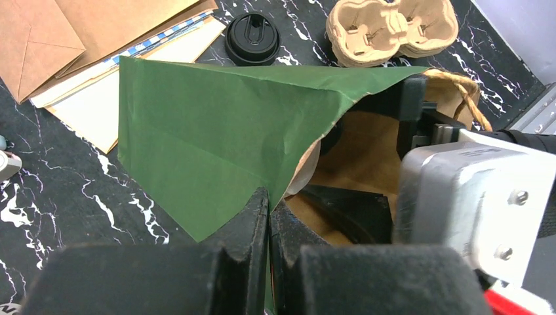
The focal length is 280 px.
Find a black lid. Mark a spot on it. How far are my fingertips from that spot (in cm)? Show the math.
Where the fingertips would meet: at (268, 194), depth ≈ 14.9 cm
Black lid: at (252, 45), depth ≈ 43.2 cm
Forward = object depth − fingertip depth = 43.2 − 14.9 = 28.3 cm
Right of the fingertips ≈ -2.9 cm
Down from the fingertips ≈ -19.3 cm
Total distance = √(forward² + right² + down²) = √(28.3² + (-2.9)² + (-19.3)²) = 34.4 cm
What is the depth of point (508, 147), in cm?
11.4
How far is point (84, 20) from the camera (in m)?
0.386
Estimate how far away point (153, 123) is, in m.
0.236
